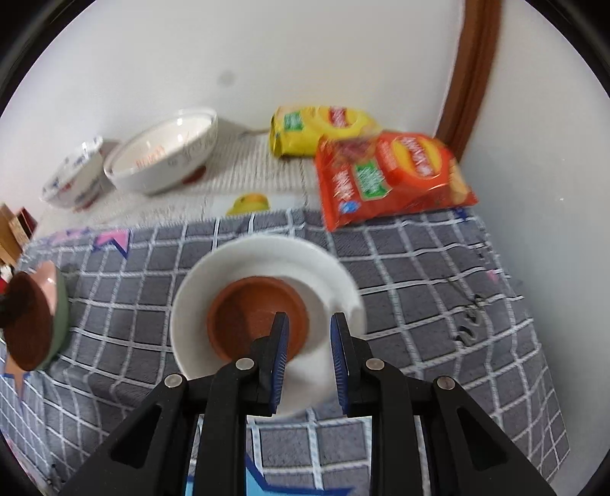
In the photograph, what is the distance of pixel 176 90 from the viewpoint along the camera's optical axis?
0.945 feet

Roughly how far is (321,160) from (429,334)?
214 mm

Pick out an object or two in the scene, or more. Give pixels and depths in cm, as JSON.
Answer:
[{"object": "small brown bowl", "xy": [248, 312], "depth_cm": 16.7}, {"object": "white bowl", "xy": [327, 263], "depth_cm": 15.9}]

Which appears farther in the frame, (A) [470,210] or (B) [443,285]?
(A) [470,210]

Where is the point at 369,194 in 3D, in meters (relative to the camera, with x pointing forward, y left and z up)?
(0.220, -0.059, 0.064)

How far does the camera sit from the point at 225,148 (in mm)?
347

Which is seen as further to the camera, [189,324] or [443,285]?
[443,285]

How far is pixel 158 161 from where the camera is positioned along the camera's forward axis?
0.724 ft

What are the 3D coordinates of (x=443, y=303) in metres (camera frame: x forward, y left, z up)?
(0.189, -0.123, -0.040)

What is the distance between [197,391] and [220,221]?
0.689ft

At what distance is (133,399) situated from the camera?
0.426 feet

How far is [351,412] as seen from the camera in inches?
2.54

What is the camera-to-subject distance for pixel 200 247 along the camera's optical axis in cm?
22.8

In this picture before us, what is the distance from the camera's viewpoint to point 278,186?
288 millimetres

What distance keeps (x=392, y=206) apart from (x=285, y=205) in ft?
0.384

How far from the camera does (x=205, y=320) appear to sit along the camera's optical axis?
15.1 centimetres

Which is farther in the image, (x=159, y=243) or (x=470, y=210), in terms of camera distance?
(x=470, y=210)

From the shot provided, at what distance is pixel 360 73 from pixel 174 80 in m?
0.332
